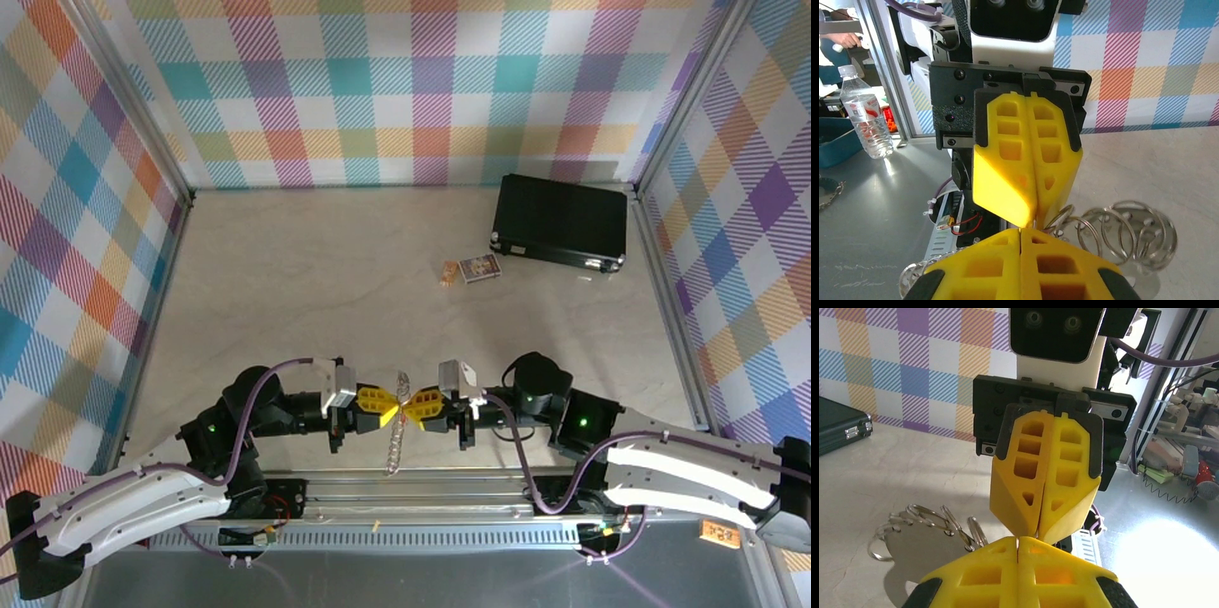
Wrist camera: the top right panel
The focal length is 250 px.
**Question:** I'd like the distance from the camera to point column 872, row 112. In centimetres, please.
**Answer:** Approximately 58 cm.

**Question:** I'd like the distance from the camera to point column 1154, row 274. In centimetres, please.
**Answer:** Approximately 34 cm.

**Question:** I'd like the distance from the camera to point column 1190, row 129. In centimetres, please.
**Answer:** Approximately 68 cm.

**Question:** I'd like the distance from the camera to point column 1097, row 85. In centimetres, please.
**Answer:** Approximately 67 cm.

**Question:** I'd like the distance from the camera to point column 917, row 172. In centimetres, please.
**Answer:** Approximately 57 cm.

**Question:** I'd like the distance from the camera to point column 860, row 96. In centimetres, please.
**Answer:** Approximately 56 cm.

